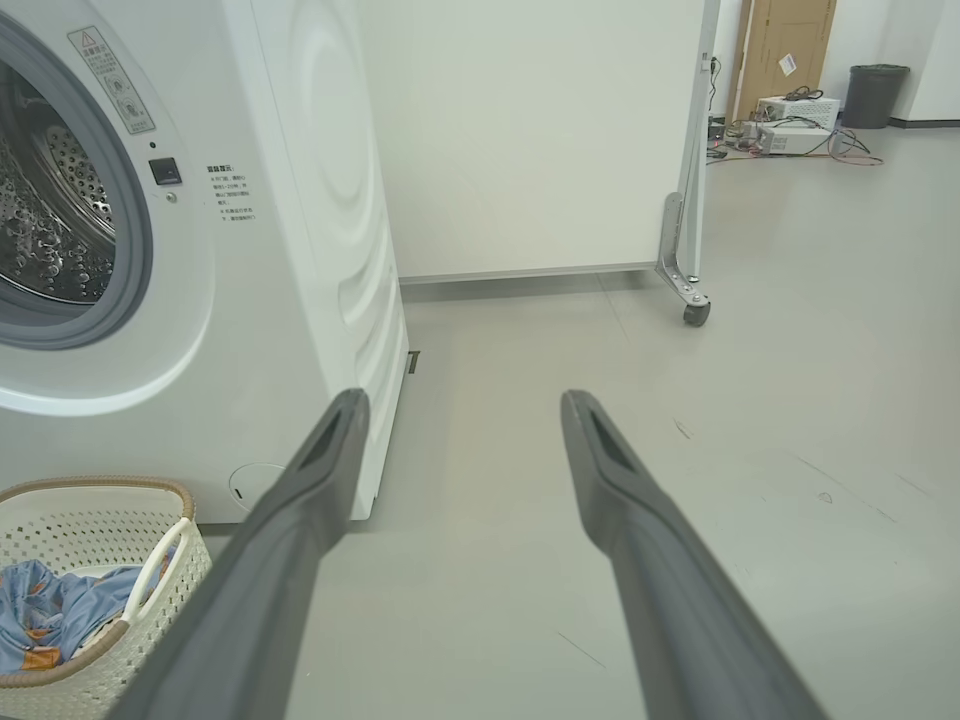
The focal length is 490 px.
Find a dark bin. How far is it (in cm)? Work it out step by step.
Location: (874, 95)
Endpoints: (847, 90), (895, 102)
Size in the image = √((895 - 847)² + (102 - 90)²) = 49 px
Actual size ≈ 22.8 cm
Depth = focal length × actual size / size in the image = 490 × 22.8 / 49 = 228.0 cm
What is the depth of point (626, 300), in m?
1.13
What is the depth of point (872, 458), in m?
0.67
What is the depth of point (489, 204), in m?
1.04
